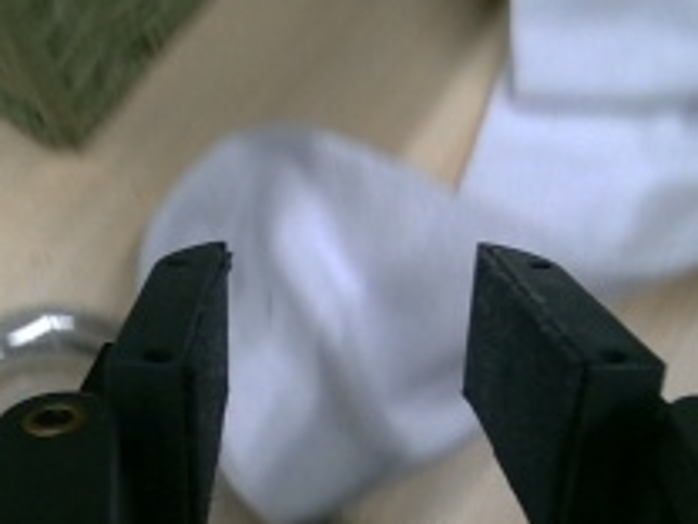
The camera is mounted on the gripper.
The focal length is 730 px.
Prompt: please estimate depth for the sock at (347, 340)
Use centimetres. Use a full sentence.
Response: Seen from the camera, the sock at (347, 340) lies at a depth of 15.1 centimeters.

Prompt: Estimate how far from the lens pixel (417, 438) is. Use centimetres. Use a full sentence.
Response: Pixel (417, 438) sits 14.9 centimeters from the camera.

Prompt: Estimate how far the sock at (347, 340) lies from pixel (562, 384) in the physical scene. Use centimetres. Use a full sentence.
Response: The distance separating pixel (562, 384) and the sock at (347, 340) is roughly 7.4 centimeters.

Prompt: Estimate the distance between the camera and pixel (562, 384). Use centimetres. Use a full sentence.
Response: Pixel (562, 384) appears at a camera distance of 8.0 centimeters.

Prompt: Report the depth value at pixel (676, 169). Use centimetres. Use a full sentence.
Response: Seen from the camera, pixel (676, 169) lies at a depth of 18.0 centimeters.

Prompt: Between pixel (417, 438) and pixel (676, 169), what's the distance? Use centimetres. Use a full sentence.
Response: Measured point to point, pixel (417, 438) and pixel (676, 169) are 9.1 centimeters apart.

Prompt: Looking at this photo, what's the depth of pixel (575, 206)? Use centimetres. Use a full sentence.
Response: The camera sees pixel (575, 206) at a depth of 17.2 centimeters.

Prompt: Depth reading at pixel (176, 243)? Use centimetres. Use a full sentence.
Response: The photo places pixel (176, 243) at a depth of 15.9 centimeters.

